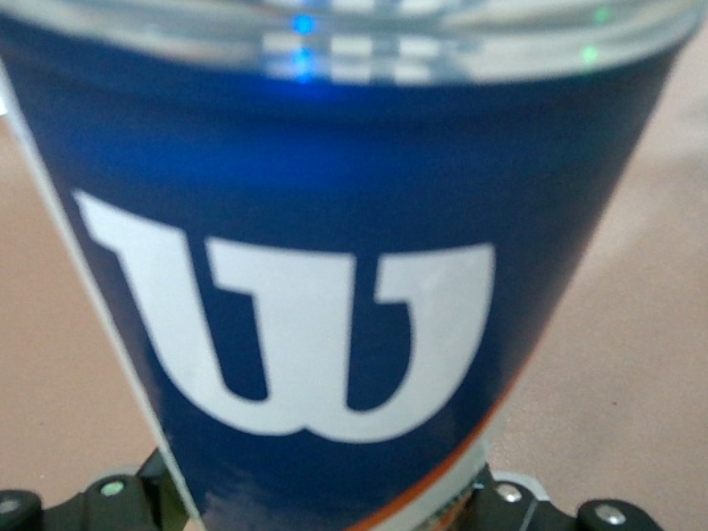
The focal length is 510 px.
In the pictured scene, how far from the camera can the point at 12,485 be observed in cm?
20.0

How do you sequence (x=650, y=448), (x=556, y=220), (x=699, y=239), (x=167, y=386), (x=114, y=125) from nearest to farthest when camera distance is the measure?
(x=114, y=125) < (x=167, y=386) < (x=556, y=220) < (x=650, y=448) < (x=699, y=239)

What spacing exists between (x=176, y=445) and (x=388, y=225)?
0.067 meters

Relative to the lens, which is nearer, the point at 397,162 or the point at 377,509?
the point at 397,162

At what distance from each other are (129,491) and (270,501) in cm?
4.1

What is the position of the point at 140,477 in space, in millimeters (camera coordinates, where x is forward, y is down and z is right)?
(117, 49, -49)

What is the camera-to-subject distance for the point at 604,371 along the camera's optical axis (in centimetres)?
26.0

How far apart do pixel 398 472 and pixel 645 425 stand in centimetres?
20.9

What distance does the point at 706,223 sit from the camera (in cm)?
35.8

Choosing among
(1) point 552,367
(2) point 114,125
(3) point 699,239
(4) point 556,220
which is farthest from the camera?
(3) point 699,239

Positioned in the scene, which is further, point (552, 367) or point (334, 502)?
point (552, 367)

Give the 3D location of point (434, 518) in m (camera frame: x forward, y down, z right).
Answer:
(0.103, 0.051, 0.016)

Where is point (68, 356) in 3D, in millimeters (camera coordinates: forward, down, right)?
(242, 43, -135)

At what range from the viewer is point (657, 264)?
0.323m

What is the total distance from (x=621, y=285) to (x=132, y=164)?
1.033 feet

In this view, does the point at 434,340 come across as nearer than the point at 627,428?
Yes

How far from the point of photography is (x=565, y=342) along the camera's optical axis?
273mm

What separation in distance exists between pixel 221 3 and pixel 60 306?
9.90 inches

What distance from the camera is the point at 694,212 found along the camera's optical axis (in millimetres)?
366

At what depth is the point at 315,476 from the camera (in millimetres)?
80

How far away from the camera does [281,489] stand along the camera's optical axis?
0.280 feet

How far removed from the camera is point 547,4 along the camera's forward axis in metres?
0.097

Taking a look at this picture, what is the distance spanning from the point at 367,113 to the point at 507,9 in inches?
2.00
